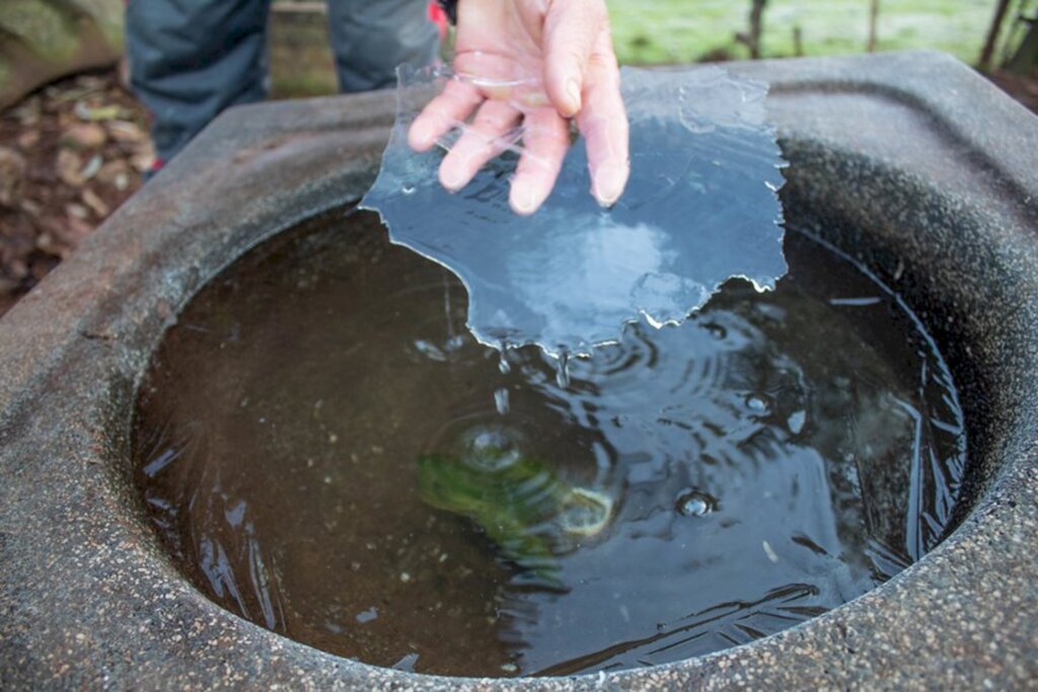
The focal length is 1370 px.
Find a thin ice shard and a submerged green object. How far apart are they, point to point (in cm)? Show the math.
Thin ice shard: pixel (589, 244), depth ≈ 69.6 cm
Submerged green object: pixel (515, 504), depth ≈ 69.2 cm
Gap in the image plane ≈ 13.7 cm
Depth gap = 69.6 - 69.2 = 0.4 cm
Straight-line distance = √(gap in the image plane² + depth gap²) = √(13.7² + 0.4²) = 13.7 cm
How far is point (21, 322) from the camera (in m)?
0.710
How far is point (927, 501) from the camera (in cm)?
66.4
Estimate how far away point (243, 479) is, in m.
0.700
